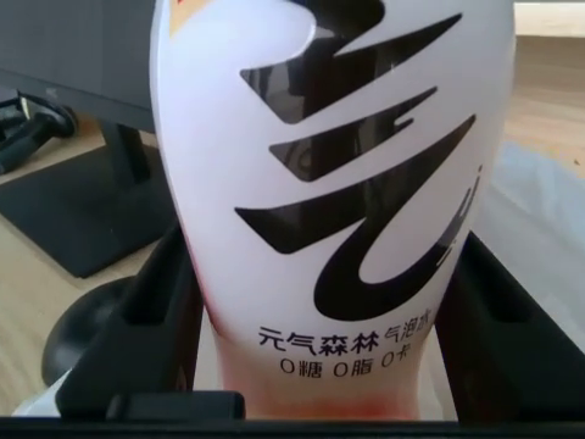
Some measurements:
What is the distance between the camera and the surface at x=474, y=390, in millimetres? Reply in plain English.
The surface at x=474, y=390 has a depth from the camera of 81 millimetres.
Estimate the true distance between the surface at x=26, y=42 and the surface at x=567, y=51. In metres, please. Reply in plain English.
A string stretched from the surface at x=26, y=42 to the surface at x=567, y=51 would measure 0.482 metres.
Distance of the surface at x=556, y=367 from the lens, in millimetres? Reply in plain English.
Relative to the camera, the surface at x=556, y=367 sits at a depth of 71 millimetres.
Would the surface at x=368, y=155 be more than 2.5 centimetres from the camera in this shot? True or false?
true
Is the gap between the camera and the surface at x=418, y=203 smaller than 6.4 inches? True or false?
true
